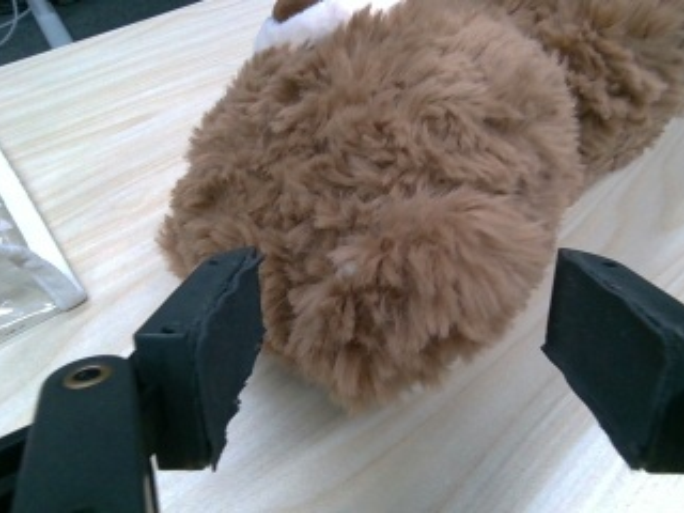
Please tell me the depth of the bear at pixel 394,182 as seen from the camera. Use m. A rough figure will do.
That's 0.12 metres.
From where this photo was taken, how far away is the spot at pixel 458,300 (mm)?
It's 110 millimetres away.
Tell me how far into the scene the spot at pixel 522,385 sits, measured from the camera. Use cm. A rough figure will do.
Around 18 centimetres.
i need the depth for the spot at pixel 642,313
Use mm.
About 71 millimetres from the camera.
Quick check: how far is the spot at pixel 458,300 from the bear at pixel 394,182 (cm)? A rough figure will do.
Just about 3 centimetres.
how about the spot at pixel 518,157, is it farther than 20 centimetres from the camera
No.
